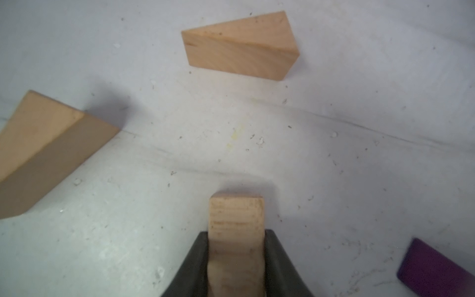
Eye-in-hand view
Operator: What's the forward offset of the pale wood block @ (251, 45) from the fingertips along the tool axis in centimetres? Reply in plain English.
Robot: 4.4 centimeters ahead.
Operator: how far to strafe and how far to raise or lower to aim at the pale wood block @ (251, 45)
Answer in centimetres. Reply in plain English.
Robot: Move 0.8 centimeters to the right and 9.3 centimeters up to align with the pale wood block @ (251, 45).
